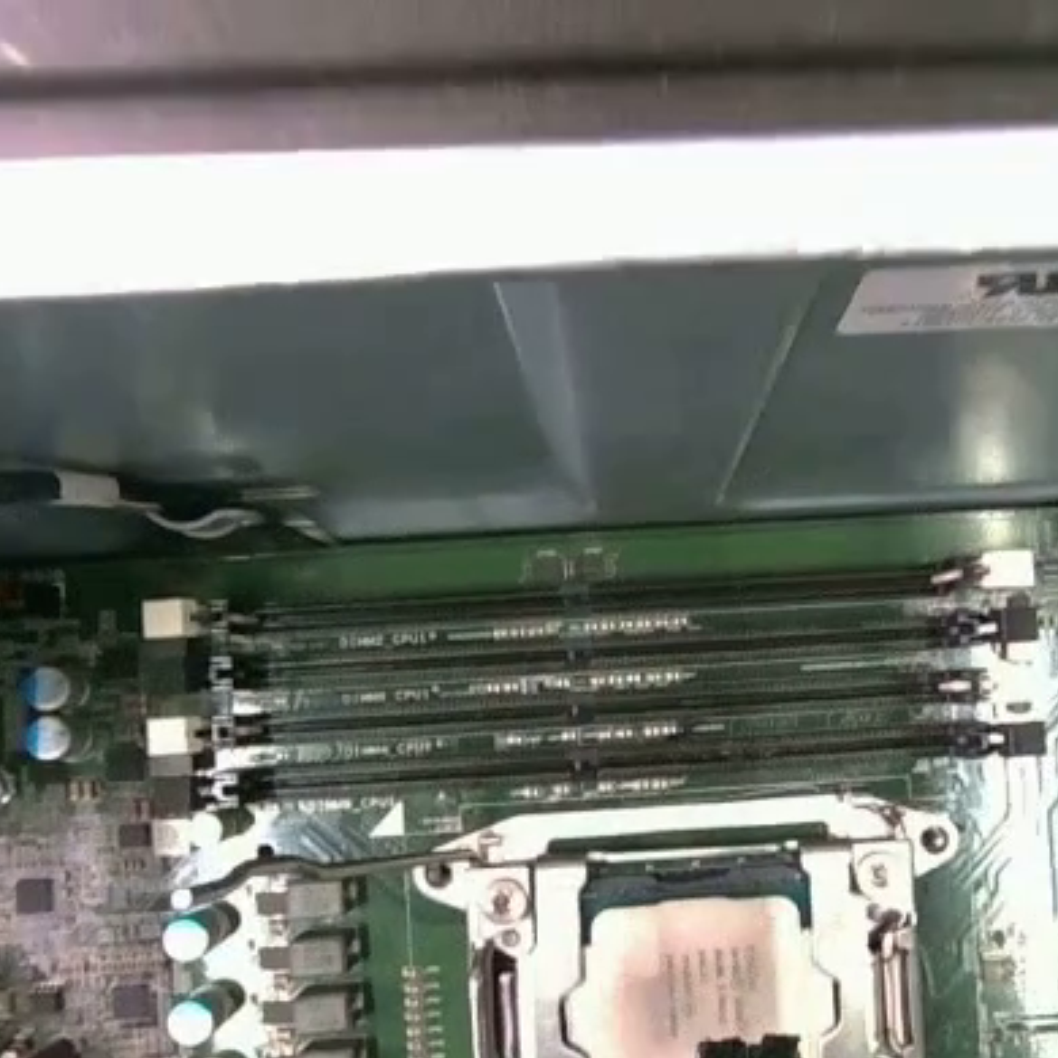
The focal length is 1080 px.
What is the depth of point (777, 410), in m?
0.136
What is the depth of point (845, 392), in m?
0.127
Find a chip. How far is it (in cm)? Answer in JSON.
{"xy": [684, 975], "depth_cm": 19.8}
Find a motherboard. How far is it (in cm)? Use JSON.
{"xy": [283, 888], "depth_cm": 20.2}
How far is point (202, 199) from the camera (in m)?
0.056
